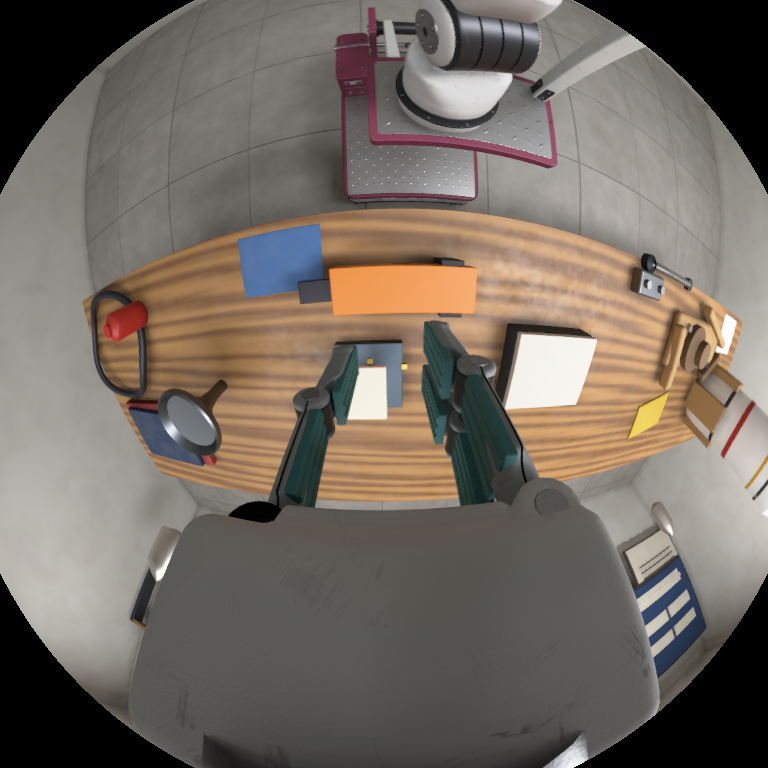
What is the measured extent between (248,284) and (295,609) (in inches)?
22.39

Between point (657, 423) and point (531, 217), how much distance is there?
3.883 feet

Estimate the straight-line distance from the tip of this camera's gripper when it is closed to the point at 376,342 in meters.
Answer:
0.397

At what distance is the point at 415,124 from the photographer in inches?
10.56

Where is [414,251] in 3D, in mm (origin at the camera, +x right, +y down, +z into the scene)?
(57, -248, 438)

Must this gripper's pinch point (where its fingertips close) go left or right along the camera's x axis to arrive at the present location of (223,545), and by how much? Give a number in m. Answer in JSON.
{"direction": "left", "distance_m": 0.029}

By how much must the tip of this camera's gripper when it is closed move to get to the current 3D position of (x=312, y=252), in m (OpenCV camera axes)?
(-0.140, -0.245, 0.305)

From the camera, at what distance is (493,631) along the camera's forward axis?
0.064 feet

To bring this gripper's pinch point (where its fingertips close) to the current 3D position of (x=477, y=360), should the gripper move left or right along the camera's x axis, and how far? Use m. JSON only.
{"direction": "right", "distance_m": 0.031}

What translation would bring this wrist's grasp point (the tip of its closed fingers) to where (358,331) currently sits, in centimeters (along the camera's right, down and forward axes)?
(-5.6, -10.3, 39.3)

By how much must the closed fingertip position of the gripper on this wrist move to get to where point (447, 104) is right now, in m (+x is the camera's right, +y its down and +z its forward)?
(0.083, -0.375, 0.063)

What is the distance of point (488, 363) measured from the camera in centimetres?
8.8

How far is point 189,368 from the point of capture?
568 millimetres

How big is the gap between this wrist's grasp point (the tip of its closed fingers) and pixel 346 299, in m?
0.310

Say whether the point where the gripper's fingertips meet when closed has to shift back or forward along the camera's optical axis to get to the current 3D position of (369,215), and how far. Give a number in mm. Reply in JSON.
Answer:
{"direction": "forward", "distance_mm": 272}

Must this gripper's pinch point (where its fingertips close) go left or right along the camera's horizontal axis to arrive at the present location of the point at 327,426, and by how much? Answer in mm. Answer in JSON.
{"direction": "left", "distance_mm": 26}

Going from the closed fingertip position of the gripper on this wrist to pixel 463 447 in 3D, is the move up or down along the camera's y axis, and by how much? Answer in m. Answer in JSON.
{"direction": "down", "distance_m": 0.028}

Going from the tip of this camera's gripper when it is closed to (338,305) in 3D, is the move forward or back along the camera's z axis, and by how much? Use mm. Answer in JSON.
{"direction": "forward", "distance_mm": 278}

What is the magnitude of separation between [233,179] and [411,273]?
4.353 ft

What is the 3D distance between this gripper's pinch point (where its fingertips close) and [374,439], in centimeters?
56.7
